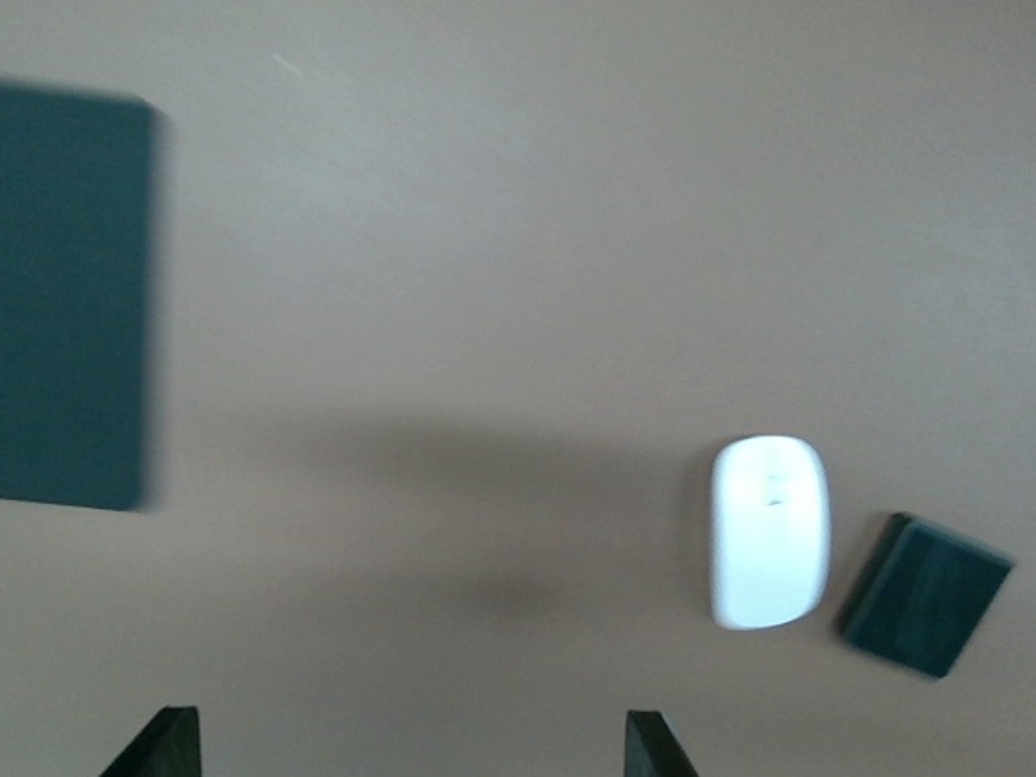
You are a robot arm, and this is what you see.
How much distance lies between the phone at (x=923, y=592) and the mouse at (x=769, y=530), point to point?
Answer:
The distance is about 11.8 cm.
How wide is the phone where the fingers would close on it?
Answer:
That'd be about 7.8 cm.
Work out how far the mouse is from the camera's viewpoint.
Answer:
Close to 38.6 cm.
